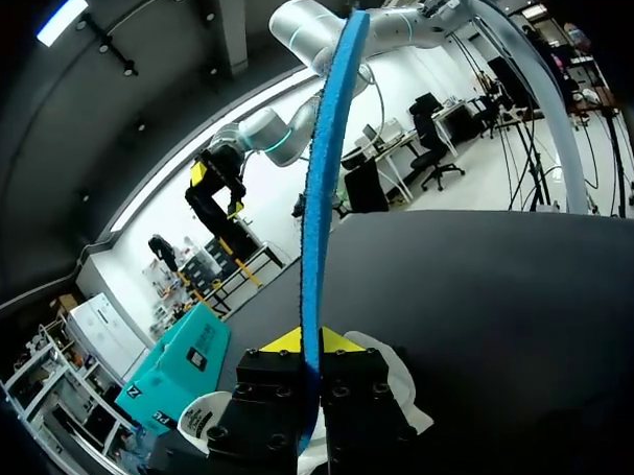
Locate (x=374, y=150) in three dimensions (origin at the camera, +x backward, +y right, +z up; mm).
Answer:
(-3097, 873, 1319)

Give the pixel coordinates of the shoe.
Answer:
(401, 383)

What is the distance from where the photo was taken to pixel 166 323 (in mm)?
2631

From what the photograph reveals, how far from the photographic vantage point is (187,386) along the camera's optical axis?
32.9 cm

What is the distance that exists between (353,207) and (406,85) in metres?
3.283

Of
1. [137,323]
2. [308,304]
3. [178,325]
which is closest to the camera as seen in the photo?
[308,304]

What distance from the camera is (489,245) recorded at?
10.28 inches

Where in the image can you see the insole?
(318,197)

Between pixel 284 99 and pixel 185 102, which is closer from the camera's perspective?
pixel 185 102

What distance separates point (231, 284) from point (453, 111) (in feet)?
17.415

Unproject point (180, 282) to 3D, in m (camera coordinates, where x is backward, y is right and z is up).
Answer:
(-2.911, -2.128, -0.685)

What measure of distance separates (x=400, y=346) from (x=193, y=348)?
497 millimetres

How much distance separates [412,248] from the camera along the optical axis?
422 millimetres

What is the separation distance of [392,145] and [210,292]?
10.893 feet

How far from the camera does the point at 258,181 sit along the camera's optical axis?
303.6 cm

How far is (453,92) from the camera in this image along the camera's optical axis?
3.410m

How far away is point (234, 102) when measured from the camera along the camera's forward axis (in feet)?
8.419

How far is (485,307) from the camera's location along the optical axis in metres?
0.194

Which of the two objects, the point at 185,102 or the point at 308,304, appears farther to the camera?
the point at 185,102
